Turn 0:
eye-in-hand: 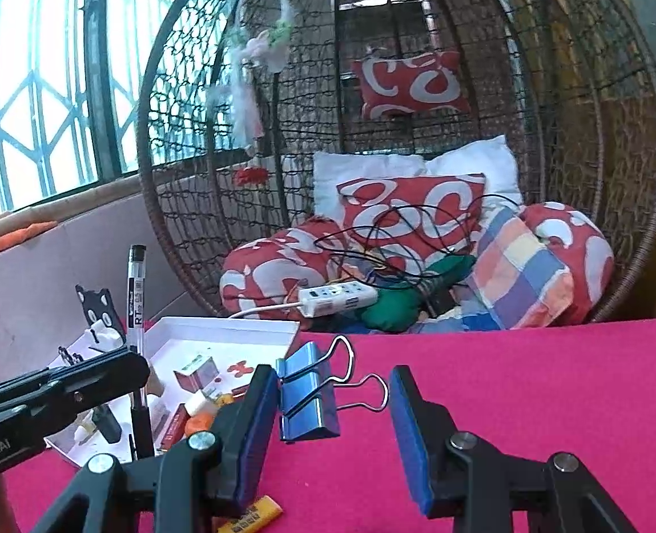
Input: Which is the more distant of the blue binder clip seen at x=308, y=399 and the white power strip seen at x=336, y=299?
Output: the white power strip
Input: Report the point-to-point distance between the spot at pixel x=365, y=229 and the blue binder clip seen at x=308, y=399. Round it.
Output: 76 cm
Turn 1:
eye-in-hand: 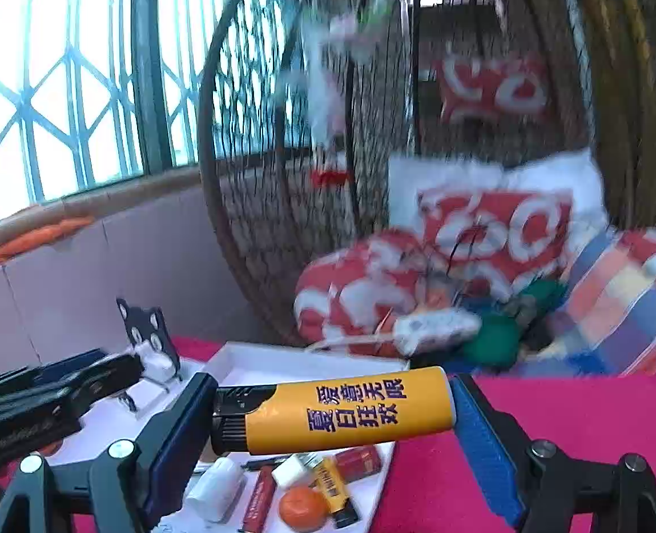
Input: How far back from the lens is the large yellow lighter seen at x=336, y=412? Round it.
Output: 10 cm
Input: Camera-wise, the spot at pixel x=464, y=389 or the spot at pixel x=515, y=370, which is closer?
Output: the spot at pixel x=464, y=389
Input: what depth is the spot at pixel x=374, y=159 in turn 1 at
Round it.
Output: 88 cm
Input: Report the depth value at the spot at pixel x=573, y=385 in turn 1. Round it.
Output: 33 cm
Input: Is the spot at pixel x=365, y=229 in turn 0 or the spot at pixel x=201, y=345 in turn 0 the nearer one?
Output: the spot at pixel x=201, y=345 in turn 0
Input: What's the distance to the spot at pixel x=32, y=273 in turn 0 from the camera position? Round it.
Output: 47 cm
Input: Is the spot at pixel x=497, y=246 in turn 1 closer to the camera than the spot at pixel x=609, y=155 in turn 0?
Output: no
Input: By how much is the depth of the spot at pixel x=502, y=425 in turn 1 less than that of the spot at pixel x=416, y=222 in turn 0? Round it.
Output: 75 cm
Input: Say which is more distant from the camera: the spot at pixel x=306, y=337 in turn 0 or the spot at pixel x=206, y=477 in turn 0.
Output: the spot at pixel x=306, y=337 in turn 0
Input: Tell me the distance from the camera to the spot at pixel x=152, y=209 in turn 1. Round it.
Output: 60 cm
